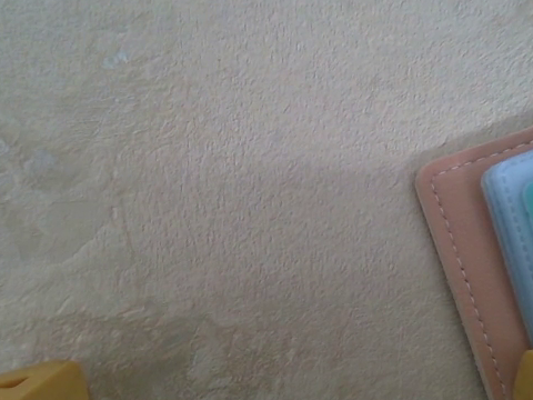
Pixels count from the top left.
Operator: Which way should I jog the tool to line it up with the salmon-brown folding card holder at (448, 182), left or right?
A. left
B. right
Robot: B
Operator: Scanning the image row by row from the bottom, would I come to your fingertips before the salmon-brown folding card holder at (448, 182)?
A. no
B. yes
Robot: B
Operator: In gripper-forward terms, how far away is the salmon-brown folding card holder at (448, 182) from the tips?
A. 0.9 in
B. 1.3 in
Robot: A
